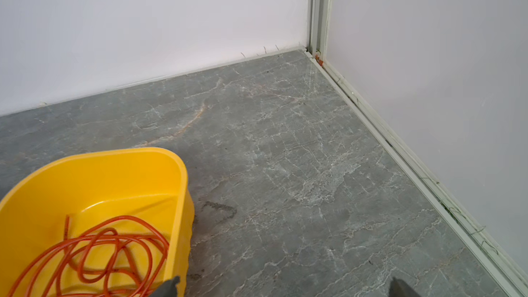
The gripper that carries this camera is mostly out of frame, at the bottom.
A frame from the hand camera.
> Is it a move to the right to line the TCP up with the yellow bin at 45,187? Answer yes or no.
No.
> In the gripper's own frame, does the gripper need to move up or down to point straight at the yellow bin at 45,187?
Down.
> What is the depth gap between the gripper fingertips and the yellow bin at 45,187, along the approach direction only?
~141 millimetres.
